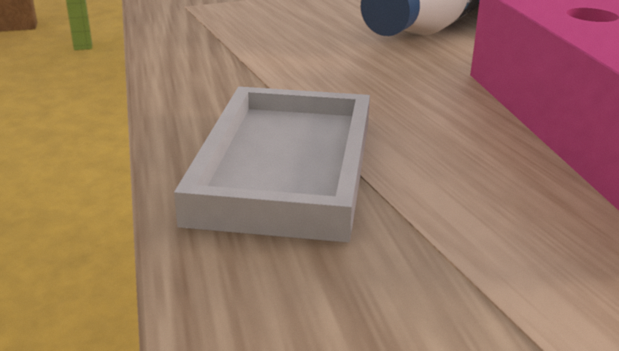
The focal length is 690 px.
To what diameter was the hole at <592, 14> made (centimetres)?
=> 2.2 cm
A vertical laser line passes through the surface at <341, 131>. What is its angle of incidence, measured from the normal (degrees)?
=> 0°
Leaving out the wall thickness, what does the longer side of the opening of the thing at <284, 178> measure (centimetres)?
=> 8.2 cm
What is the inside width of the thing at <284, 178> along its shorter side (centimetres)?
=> 4.7 cm
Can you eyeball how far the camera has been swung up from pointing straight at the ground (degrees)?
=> 61°
